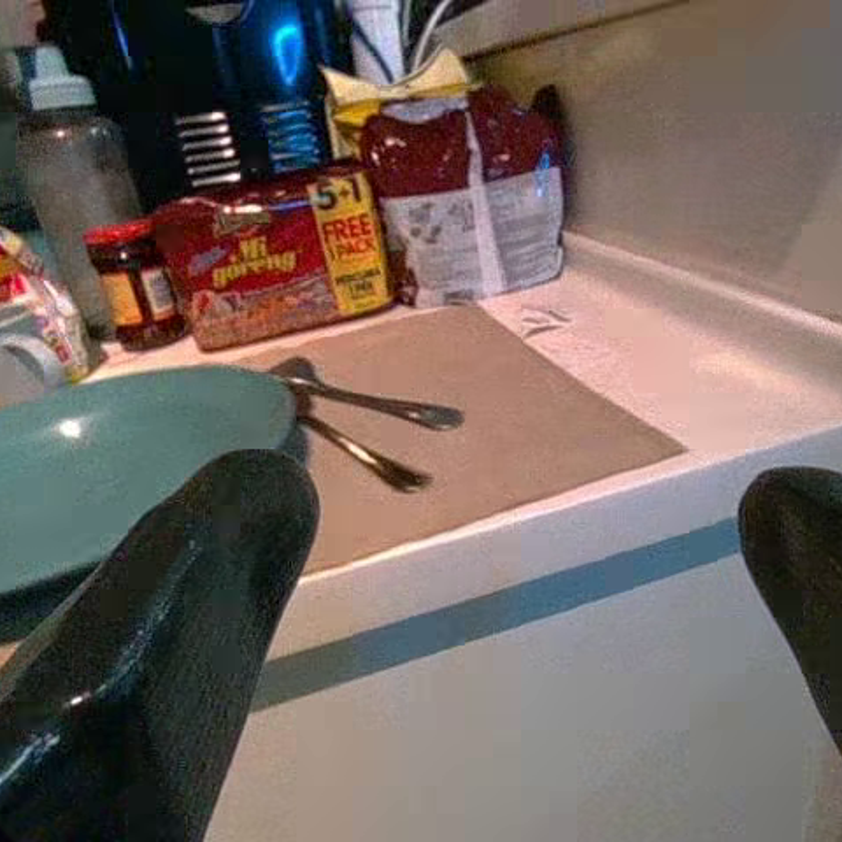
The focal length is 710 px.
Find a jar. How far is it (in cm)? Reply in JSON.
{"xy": [123, 253], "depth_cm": 60.4}
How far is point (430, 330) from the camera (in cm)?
55.2
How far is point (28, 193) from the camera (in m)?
0.63
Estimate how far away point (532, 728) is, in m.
0.37
